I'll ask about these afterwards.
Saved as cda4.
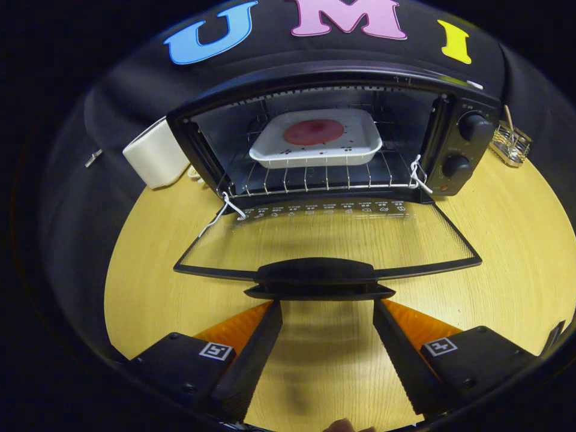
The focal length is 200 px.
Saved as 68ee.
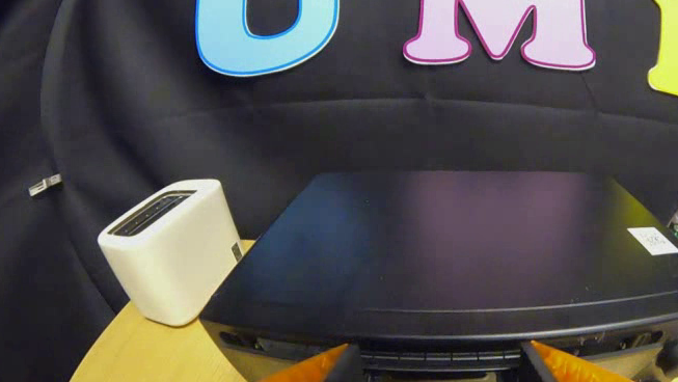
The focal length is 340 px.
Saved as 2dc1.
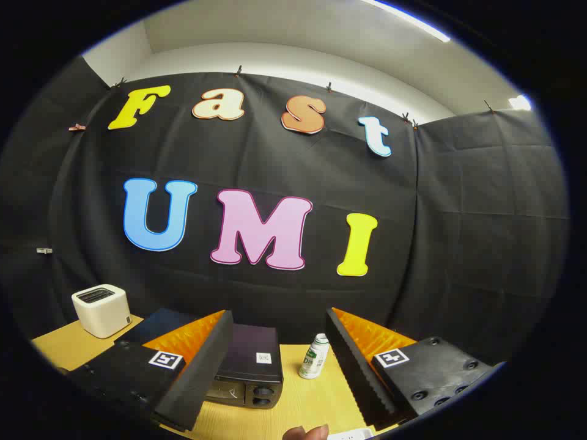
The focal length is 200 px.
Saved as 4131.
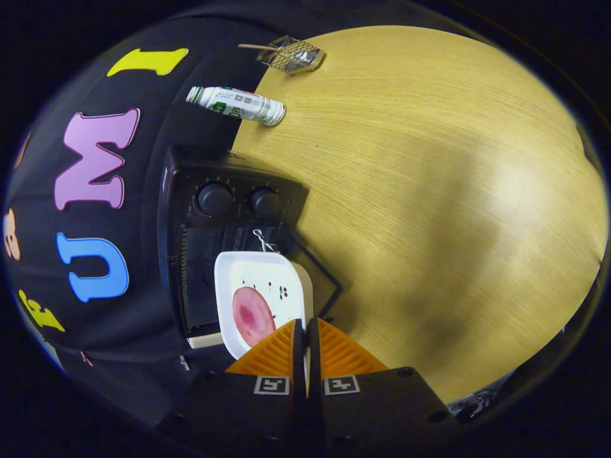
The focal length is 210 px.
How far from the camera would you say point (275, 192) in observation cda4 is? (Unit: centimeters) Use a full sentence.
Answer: Point (275, 192) in observation cda4 lies at roughly 23.8 cm from the camera.
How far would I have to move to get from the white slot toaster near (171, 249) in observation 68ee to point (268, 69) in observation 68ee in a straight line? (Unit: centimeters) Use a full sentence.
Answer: Measured point to point, the white slot toaster near (171, 249) in observation 68ee and point (268, 69) in observation 68ee are 39.4 cm apart.
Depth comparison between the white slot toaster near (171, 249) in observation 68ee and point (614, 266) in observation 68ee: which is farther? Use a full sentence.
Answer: Checking the white slot toaster near (171, 249) in observation 68ee against point (614, 266) in observation 68ee, the farther from the camera turns out to be the white slot toaster near (171, 249) in observation 68ee.
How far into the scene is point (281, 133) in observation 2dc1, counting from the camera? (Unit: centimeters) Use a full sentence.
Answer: Point (281, 133) in observation 2dc1 lies at roughly 83.6 cm from the camera.
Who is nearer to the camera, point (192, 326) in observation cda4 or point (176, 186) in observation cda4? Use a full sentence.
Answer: The nearer to the camera, of point (192, 326) in observation cda4 and point (176, 186) in observation cda4, is point (192, 326) in observation cda4.
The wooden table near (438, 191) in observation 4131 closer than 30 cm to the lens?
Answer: Yes
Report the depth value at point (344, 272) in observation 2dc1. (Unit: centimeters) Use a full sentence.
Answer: The distance between the lens and point (344, 272) in observation 2dc1 is 82.9 cm.
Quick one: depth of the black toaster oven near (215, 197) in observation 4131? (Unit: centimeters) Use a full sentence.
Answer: The distance between the camera and the black toaster oven near (215, 197) in observation 4131 comes out to 20.5 cm.
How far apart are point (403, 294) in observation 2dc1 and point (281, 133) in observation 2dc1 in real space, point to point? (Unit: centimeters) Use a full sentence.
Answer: A straight line from point (403, 294) in observation 2dc1 to point (281, 133) in observation 2dc1 would be 112.0 cm long.
